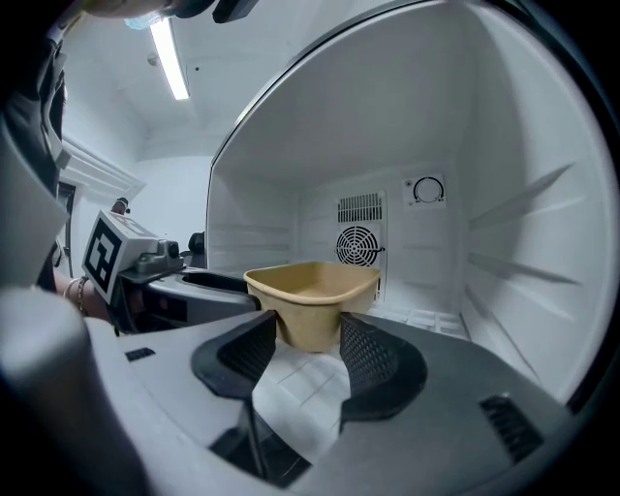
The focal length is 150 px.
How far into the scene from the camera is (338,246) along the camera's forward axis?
28.6cm

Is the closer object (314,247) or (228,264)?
(228,264)

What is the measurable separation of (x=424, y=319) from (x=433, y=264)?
80 millimetres

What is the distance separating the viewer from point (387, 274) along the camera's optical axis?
22.7 cm

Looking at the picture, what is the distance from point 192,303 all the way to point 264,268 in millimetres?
79

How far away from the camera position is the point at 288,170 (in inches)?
9.37

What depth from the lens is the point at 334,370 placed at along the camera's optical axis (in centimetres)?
24.2

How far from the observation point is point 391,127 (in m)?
0.12

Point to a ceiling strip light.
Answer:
[171, 58]

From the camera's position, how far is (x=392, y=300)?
21.9cm

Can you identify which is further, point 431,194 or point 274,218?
point 274,218

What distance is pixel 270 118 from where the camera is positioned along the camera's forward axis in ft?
0.41

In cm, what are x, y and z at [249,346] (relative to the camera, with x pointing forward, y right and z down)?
(6.3, -3.1, 5.3)

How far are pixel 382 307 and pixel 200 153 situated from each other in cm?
325.4

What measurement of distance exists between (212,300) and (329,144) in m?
0.21

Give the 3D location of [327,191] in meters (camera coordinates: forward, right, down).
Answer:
(0.310, 0.041, -0.115)

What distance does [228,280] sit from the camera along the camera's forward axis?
0.17 meters
